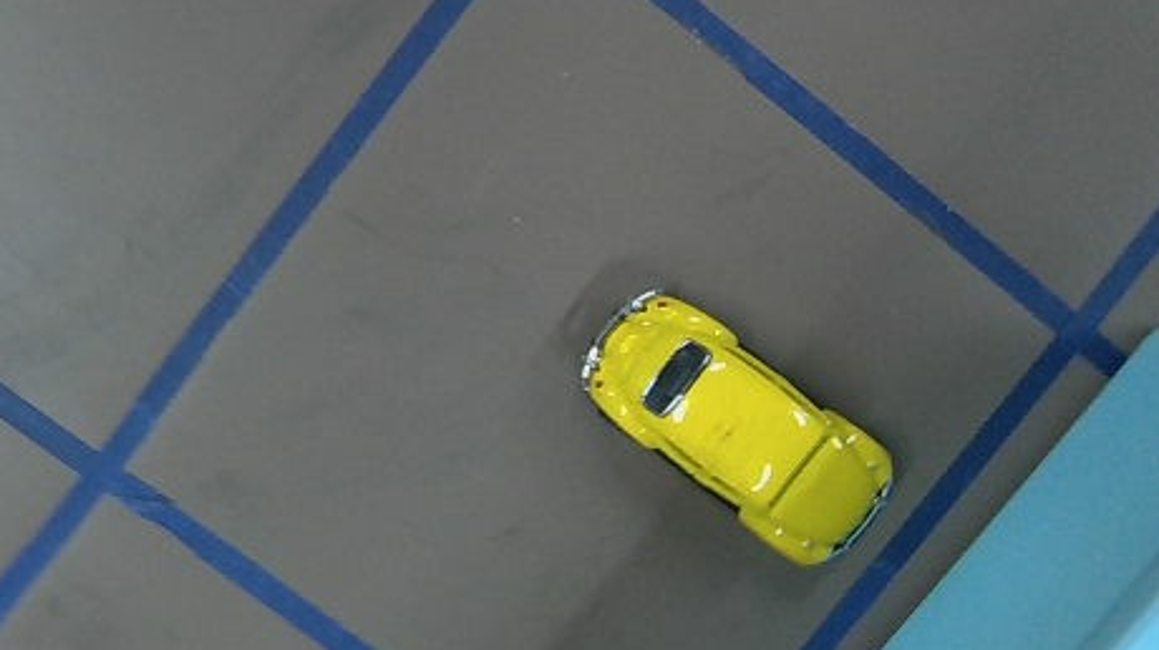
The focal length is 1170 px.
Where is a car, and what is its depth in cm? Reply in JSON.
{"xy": [666, 374], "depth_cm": 37.4}
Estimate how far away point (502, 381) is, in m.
0.40
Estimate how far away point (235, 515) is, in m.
0.40
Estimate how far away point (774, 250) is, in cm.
39.6
